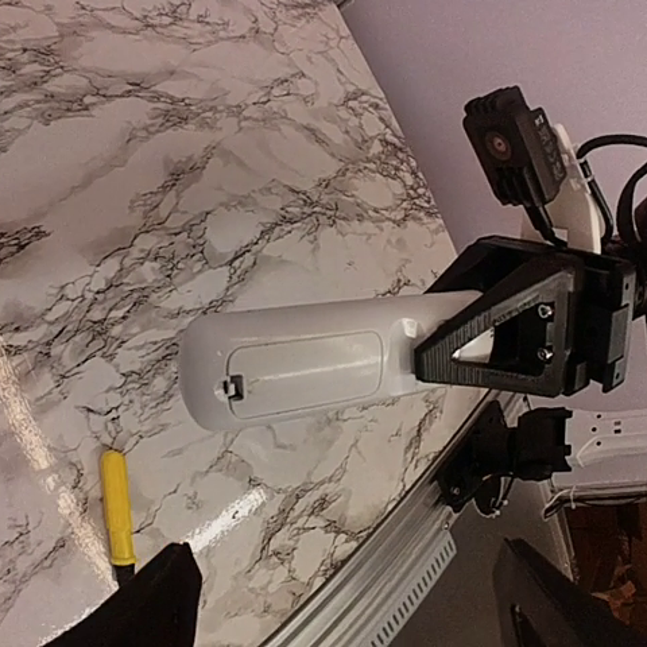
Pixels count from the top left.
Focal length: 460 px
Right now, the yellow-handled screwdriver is 10 in from the gripper tips.
